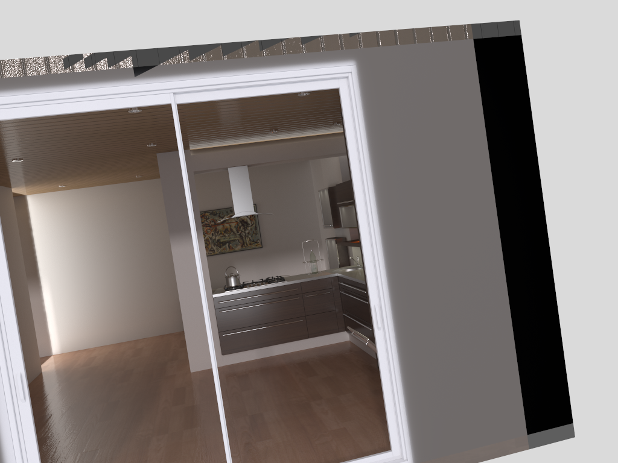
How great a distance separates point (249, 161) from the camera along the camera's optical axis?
669 centimetres

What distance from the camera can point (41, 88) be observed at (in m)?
3.00

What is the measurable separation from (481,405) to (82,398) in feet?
15.0

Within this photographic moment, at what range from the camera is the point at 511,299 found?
142 inches

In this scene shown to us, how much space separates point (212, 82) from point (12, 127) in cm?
193

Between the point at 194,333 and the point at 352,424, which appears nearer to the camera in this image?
the point at 352,424

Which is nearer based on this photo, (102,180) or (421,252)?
(421,252)

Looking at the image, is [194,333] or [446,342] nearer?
[446,342]

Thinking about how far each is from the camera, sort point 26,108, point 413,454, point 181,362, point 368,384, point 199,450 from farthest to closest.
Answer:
point 181,362 > point 368,384 > point 199,450 > point 413,454 > point 26,108

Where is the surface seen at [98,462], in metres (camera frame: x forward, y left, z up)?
(4.26, 1.68, -1.84)

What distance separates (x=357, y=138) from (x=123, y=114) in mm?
1976

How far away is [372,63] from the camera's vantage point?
3.41m

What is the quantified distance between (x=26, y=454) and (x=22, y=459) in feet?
0.11

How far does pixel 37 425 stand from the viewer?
5.38 m

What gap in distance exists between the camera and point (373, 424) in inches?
165

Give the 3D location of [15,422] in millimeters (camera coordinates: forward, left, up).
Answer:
(2989, 1637, -1070)

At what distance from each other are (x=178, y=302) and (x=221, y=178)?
2.31 m

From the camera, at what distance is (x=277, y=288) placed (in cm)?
669

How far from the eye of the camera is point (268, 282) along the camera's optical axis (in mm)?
6813

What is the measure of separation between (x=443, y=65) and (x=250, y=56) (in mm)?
1267

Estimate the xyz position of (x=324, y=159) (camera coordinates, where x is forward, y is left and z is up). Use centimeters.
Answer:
(820, -24, 110)

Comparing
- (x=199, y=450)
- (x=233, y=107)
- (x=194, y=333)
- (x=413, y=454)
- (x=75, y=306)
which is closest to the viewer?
(x=413, y=454)

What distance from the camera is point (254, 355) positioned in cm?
671
